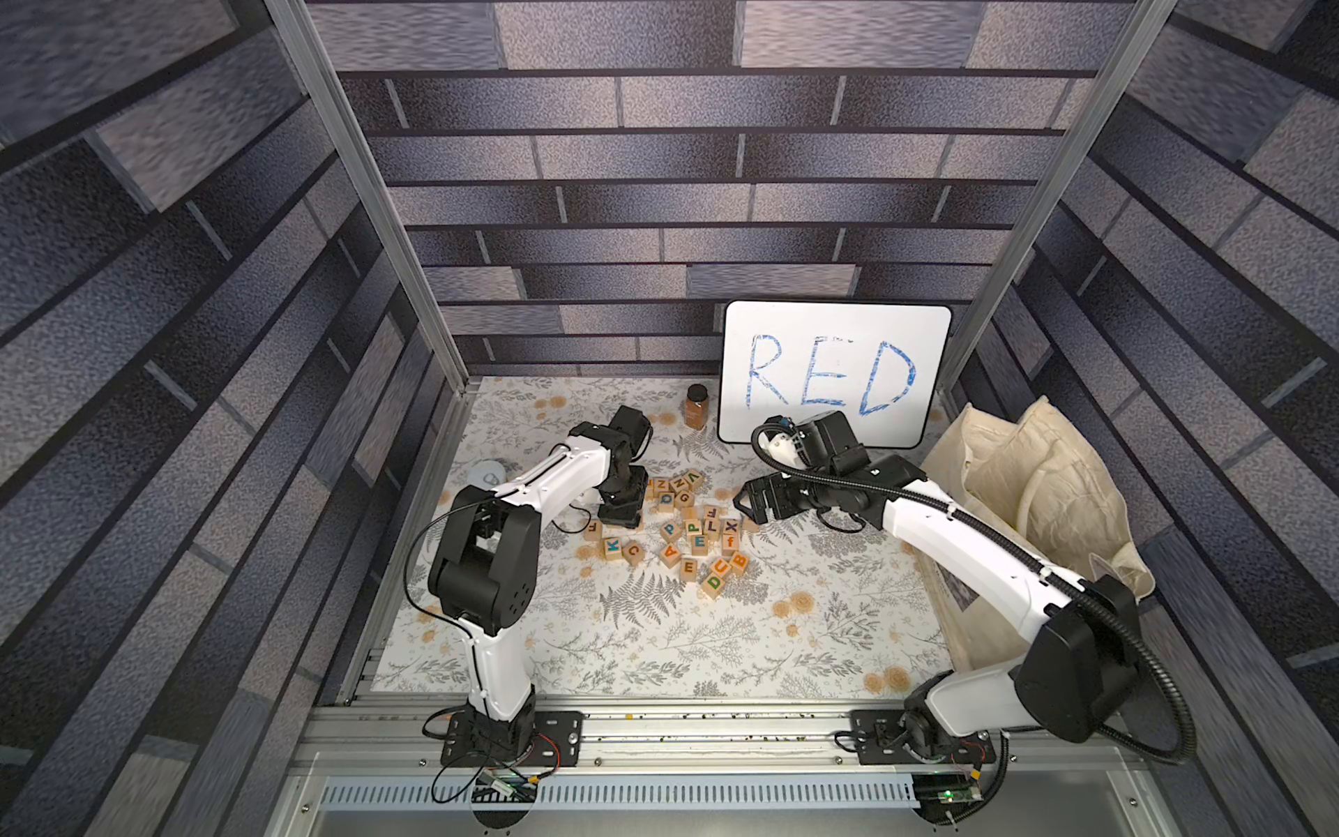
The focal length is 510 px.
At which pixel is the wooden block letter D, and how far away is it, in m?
(712, 585), 0.882 m
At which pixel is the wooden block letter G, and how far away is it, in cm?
(633, 552), 92.1 cm
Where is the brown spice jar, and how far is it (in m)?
(697, 405), 1.079 m
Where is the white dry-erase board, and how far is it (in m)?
(881, 364), 0.966 m
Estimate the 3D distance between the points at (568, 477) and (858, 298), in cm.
81.2
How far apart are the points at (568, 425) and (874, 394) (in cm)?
65.8
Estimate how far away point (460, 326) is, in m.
1.153
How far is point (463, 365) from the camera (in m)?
1.251
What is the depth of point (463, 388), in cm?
124.7
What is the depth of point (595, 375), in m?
1.269
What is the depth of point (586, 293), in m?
1.094
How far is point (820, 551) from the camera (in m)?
0.955
